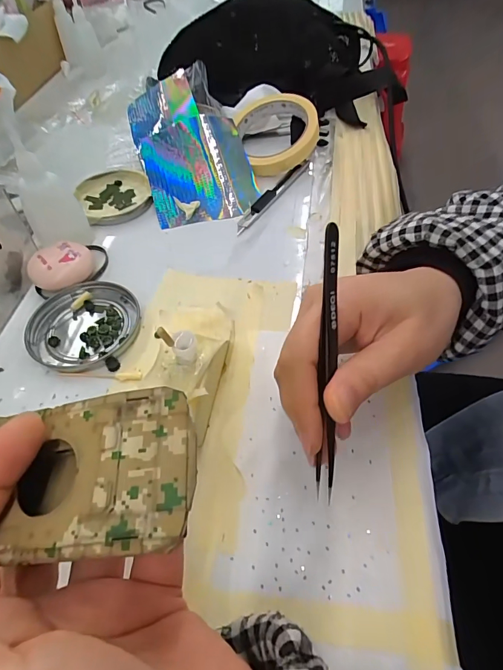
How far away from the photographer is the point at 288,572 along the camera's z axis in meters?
0.186

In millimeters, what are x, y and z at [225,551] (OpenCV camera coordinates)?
(-13, 110, 193)

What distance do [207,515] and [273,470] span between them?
0.140 feet

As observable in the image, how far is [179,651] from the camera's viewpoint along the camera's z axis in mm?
112

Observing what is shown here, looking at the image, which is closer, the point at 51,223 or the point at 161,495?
the point at 161,495

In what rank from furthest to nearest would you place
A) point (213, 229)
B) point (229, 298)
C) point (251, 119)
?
point (251, 119) → point (213, 229) → point (229, 298)

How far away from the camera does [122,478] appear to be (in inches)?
4.63

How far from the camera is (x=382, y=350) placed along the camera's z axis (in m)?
0.182

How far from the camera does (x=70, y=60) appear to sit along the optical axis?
0.611 metres

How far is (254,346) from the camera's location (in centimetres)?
26.8

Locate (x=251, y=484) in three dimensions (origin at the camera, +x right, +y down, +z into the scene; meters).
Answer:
(0.000, 0.083, 0.211)

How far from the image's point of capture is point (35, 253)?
0.305 metres

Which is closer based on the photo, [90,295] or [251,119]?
[90,295]

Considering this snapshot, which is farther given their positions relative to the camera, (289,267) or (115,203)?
(115,203)

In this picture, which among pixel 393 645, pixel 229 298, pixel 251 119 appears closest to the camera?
pixel 393 645

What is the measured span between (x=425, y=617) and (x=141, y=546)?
0.145 metres

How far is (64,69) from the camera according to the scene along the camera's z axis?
61.9 cm

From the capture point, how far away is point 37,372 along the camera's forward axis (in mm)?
261

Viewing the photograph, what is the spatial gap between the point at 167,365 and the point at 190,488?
0.118 meters

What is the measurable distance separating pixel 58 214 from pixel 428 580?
350 millimetres

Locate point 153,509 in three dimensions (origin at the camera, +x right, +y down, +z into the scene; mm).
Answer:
(-29, 51, 111)

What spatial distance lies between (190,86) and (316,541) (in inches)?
17.18

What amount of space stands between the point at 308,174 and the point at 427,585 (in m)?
0.361
